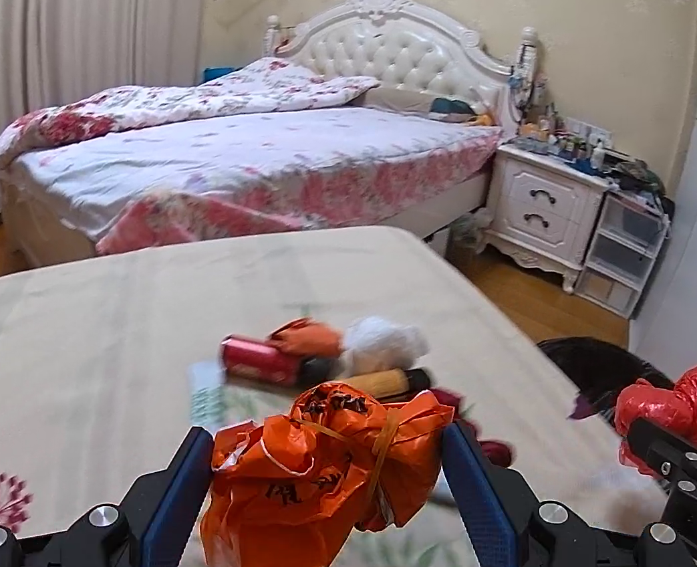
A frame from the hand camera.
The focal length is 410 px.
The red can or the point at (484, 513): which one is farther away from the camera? red can
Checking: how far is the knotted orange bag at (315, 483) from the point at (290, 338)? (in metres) 0.148
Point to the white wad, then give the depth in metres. (385, 342), 0.249 m
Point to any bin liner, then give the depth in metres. (589, 362), 0.438 m
